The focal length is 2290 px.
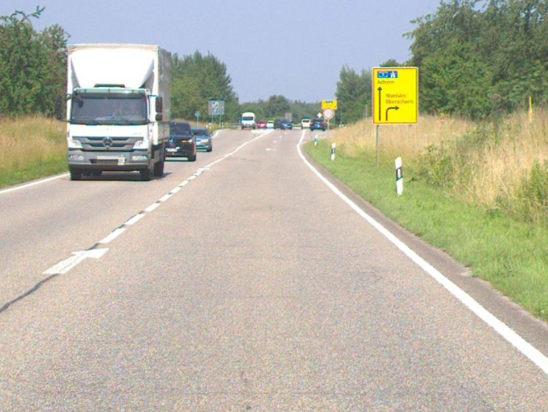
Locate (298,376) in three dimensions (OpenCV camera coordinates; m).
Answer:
(0.15, 1.03, 13.98)

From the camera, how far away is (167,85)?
64.2 metres

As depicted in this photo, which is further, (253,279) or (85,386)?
(253,279)

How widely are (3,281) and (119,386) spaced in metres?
8.48

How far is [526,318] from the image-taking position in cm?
1830

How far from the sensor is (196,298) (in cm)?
1991

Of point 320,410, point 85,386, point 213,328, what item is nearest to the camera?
point 320,410

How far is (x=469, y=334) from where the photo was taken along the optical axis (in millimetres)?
16722

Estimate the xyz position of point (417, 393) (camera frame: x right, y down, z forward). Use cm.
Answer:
(83, 107, 1320)

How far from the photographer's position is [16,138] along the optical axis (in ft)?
260

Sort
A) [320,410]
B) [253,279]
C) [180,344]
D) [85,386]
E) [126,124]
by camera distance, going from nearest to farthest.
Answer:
[320,410]
[85,386]
[180,344]
[253,279]
[126,124]

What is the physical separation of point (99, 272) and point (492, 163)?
1085 inches

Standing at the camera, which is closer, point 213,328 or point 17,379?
point 17,379

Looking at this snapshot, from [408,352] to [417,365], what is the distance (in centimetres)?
69

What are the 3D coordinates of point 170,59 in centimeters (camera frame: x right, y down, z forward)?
(-294, -413, 6471)

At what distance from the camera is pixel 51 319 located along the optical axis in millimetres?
17557

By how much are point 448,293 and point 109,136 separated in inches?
1718

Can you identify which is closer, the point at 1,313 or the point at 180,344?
the point at 180,344

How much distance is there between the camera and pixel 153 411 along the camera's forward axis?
1219 centimetres

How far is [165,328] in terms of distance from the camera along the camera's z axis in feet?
56.2

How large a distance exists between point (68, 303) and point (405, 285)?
398cm

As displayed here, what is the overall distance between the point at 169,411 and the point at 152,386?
121 centimetres

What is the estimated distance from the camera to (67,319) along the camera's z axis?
1758cm
